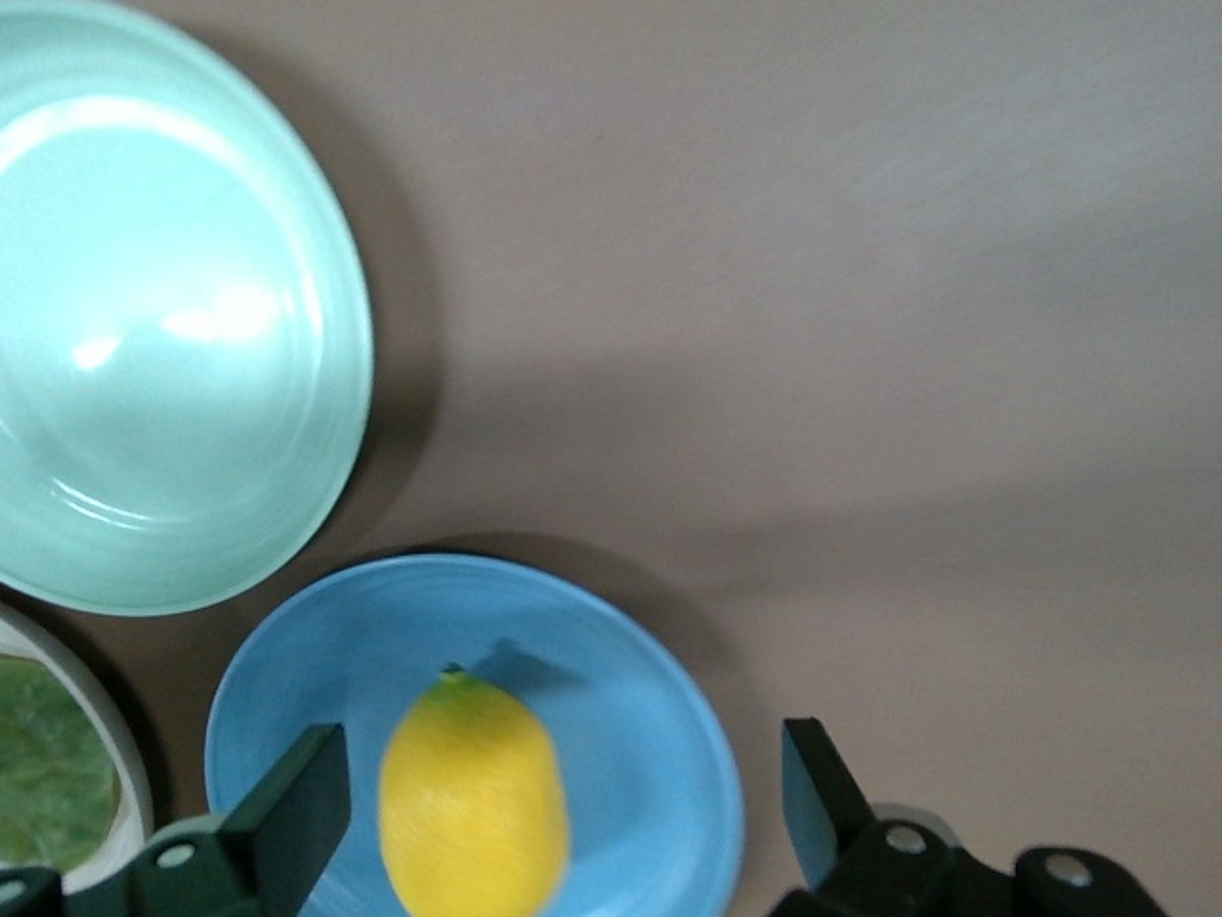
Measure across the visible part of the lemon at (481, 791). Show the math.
Actual size ≈ 5.9 cm
Edge pixels: (379, 791), (564, 791)
Size in the image = 564 − 379 = 185 px
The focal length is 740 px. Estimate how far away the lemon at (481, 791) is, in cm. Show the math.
Distance from the camera = focal length × actual size / size in the image = 740 × 5.9 / 185 = 23.6 cm
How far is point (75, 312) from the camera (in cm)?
25.1
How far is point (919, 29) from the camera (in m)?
0.212
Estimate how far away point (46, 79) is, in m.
0.231
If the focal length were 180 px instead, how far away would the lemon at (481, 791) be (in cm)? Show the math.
Distance from the camera = focal length × actual size / size in the image = 180 × 5.9 / 185 = 5.7 cm
